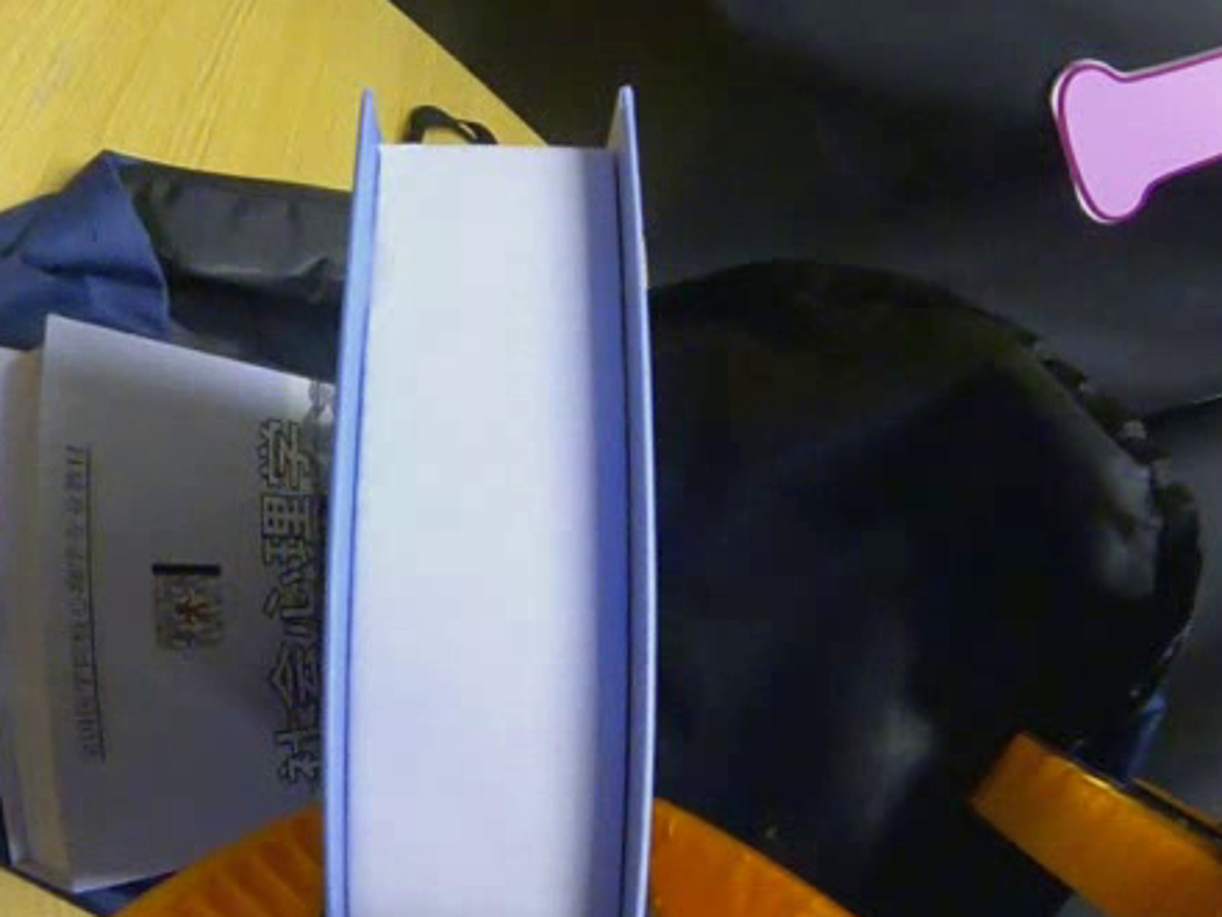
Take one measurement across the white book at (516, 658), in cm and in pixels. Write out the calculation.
Real span: about 4.2 cm
Endpoints: (331, 658), (651, 658)
Apparent span = 651 - 331 = 320 px
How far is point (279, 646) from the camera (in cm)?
24.2
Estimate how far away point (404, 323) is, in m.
0.12
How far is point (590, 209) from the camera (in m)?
0.13
